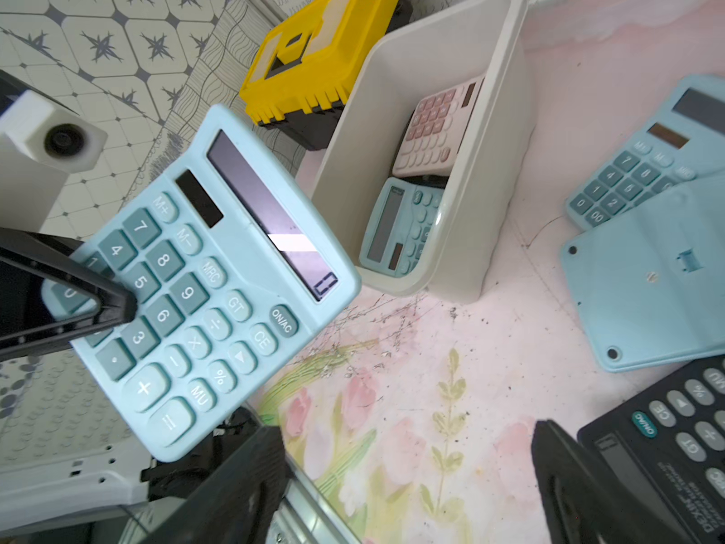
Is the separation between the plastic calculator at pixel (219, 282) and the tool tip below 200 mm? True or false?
true

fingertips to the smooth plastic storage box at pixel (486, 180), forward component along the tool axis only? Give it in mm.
238 mm.

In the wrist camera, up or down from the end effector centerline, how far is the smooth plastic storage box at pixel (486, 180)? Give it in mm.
That's 25 mm up, gripper frame.

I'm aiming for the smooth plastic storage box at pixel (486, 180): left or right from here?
The smooth plastic storage box at pixel (486, 180)? right.

